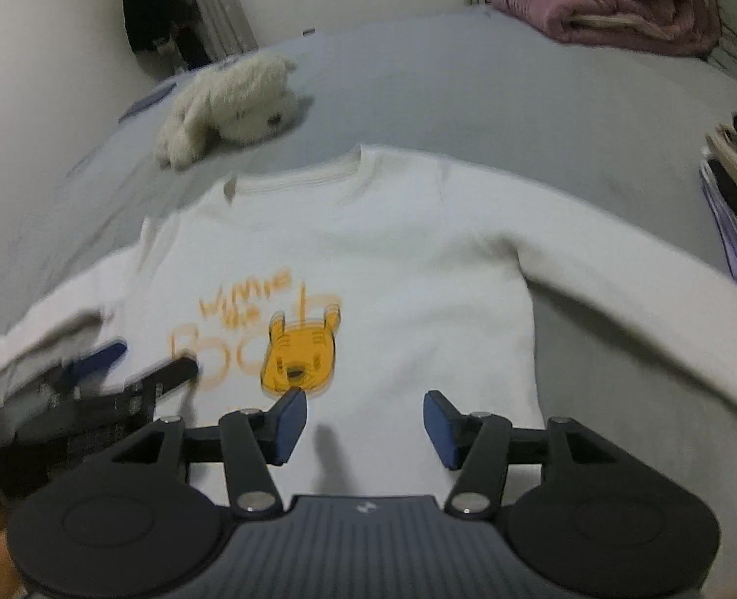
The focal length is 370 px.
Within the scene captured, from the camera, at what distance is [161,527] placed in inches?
1.69

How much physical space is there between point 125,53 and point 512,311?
257.8 centimetres

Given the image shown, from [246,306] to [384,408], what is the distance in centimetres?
12.2

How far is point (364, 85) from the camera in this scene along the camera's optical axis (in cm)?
48.2

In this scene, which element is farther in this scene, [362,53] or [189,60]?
[189,60]

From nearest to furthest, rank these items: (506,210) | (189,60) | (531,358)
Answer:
(531,358) < (506,210) < (189,60)

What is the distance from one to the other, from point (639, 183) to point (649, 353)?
168mm

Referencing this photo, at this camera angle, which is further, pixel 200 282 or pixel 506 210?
pixel 200 282

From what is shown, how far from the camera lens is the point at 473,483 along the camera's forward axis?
6.1 centimetres

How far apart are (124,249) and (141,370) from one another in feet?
0.665

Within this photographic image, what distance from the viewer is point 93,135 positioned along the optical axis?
4.685ft

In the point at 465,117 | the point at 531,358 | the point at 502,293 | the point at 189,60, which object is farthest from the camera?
the point at 189,60

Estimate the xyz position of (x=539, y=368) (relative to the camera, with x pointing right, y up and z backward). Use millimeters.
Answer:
(85, -34, -165)

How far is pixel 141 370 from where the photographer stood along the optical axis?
226 mm

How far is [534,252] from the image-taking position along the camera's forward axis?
7.29 inches

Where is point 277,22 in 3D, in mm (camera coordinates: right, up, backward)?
(-579, 1789, -1800)

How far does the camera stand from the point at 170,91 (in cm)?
109.3

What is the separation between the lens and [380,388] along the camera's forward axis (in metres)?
0.179

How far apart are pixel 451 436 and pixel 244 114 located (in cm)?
45.8

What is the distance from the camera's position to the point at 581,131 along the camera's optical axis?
0.293 meters

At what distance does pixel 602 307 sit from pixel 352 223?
7.05 inches

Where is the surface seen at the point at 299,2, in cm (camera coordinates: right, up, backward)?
(-42.2, 185.4, -168.4)

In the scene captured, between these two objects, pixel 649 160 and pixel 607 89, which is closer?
pixel 649 160
